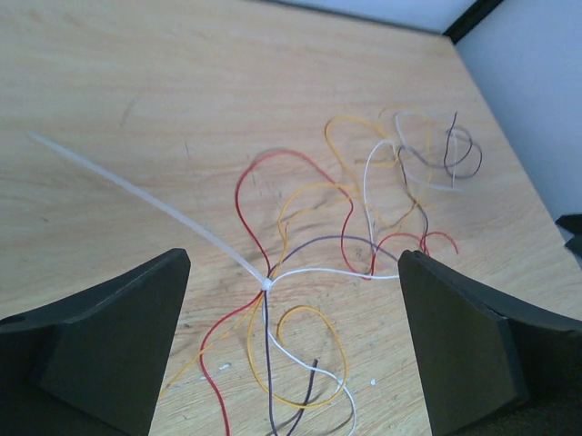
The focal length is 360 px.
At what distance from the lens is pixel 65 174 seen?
26.6 cm

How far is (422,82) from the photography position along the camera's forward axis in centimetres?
57.7

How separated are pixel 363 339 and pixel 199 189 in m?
0.207

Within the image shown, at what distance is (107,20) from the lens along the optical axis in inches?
13.15

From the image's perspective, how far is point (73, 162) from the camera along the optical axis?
27.2 cm

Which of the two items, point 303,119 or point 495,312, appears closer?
point 495,312

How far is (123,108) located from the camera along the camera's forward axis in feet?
1.013

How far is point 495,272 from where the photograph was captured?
0.478 metres

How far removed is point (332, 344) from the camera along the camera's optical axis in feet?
1.049

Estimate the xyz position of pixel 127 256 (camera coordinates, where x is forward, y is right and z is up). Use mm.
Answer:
(266, -123, -28)

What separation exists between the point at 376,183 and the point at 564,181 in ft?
1.528

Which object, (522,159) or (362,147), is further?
(522,159)

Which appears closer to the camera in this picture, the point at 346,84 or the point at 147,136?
the point at 147,136

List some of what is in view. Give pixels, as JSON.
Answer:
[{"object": "white zip tie", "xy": [266, 284]}, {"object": "white strand", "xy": [333, 271]}]

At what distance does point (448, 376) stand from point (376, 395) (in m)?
0.252

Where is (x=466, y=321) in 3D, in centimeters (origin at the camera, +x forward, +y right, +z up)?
(9.0, 4.5, -2.6)

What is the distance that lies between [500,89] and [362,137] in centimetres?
45.4

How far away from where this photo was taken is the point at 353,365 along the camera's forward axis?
322 millimetres
